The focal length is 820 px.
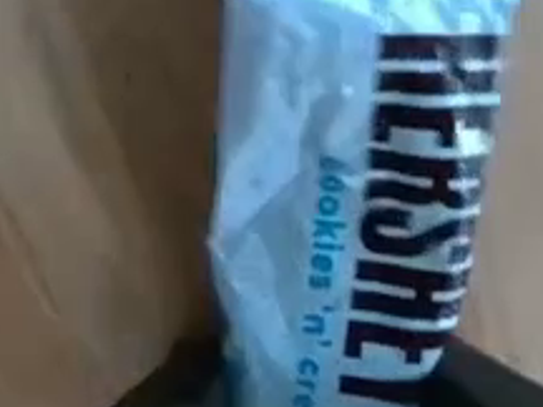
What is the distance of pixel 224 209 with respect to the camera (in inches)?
3.17

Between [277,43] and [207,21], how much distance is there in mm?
22

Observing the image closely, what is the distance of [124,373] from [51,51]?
1.68 inches

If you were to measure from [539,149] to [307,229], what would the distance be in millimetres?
39

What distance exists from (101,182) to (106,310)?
1.7 centimetres

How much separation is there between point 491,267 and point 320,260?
1.44 inches

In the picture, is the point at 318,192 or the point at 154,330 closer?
the point at 318,192

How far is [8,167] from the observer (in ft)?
0.314

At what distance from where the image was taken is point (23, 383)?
0.106m

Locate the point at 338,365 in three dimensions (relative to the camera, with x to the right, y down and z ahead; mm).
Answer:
(7, 17, 85)

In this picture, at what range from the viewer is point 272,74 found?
0.074 metres

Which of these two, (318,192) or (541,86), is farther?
(541,86)

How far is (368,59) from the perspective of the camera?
0.073 m

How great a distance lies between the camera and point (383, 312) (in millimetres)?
83

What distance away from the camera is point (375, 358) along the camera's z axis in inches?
3.33

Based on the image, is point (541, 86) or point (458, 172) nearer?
point (458, 172)

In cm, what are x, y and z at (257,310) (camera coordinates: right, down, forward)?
(-0.1, 1.1, 8.3)

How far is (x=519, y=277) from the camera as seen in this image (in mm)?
109

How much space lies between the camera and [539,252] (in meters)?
0.108

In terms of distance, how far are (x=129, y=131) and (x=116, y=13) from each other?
1.4 centimetres

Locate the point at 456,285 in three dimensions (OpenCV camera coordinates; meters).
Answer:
(0.018, 0.008, 0.082)
